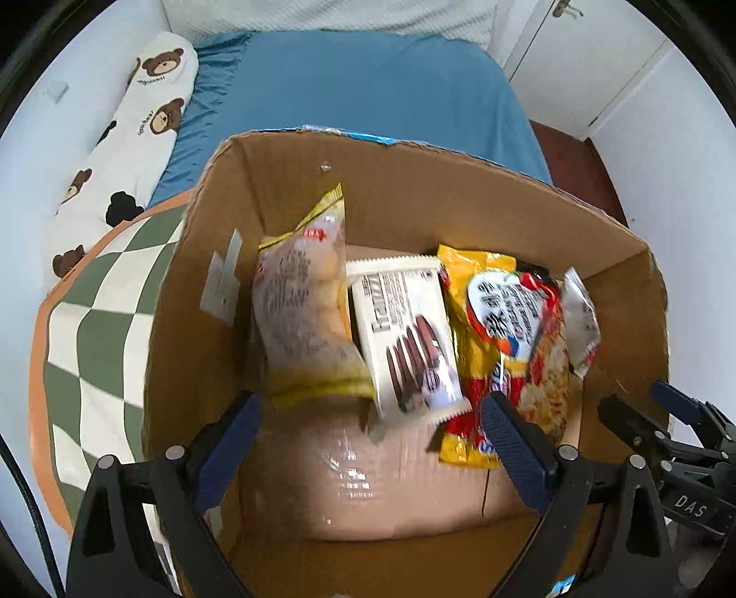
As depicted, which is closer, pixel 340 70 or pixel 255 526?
pixel 255 526

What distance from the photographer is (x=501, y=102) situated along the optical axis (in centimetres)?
69.2

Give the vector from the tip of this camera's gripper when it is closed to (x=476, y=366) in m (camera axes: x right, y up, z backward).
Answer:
(0.075, -0.004, -0.052)

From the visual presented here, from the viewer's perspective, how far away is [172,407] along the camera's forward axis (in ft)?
0.315

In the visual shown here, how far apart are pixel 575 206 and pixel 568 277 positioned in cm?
7.7

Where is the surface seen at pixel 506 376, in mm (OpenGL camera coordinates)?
(96, -45, -174)

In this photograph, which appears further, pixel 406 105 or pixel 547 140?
pixel 547 140

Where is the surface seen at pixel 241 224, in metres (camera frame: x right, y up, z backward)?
(-0.078, 0.053, -0.155)

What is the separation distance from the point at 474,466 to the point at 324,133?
0.765ft

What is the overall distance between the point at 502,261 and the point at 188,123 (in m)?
0.996

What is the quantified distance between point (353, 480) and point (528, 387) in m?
0.144

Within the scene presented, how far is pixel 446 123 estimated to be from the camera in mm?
635

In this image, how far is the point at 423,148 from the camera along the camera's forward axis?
0.127 metres

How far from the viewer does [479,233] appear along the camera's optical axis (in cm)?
19.1

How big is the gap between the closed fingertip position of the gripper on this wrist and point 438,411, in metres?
0.066

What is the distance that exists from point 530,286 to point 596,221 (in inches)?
3.09

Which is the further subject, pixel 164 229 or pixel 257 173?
pixel 164 229

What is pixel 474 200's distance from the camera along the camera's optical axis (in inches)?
6.33

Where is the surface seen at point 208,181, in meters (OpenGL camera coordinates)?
(-0.076, 0.062, -0.109)

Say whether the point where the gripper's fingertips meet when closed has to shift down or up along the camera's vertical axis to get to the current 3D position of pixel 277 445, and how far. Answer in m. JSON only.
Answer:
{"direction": "down", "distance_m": 0.061}

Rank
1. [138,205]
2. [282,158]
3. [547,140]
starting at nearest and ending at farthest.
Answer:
[282,158] → [138,205] → [547,140]

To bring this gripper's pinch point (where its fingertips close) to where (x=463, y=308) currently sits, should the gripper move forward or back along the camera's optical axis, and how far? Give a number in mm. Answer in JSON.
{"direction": "forward", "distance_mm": 56}

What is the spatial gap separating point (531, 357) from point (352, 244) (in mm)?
160

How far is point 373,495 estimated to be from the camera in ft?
0.583

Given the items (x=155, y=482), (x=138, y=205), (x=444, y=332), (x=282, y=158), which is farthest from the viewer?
(x=138, y=205)

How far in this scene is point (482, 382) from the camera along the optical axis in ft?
0.592

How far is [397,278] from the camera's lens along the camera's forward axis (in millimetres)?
186
